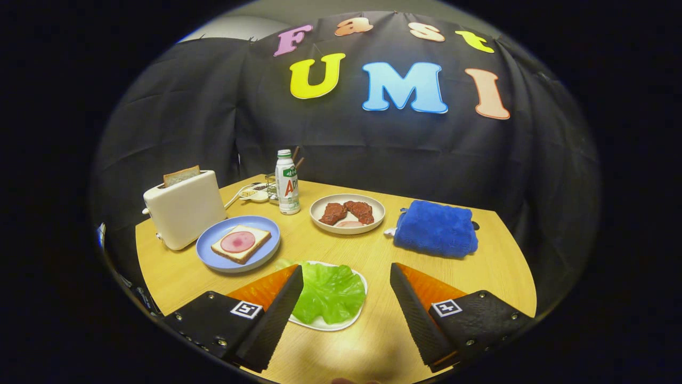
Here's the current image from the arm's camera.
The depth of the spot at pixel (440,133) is 52.3 cm.
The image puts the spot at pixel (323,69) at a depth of 53.2 cm.
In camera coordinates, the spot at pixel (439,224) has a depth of 29.4 cm.
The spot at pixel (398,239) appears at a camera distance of 30.9 cm.
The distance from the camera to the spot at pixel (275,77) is 60.9 cm.
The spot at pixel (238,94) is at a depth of 72.3 cm.
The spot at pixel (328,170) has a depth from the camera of 77.5 cm.
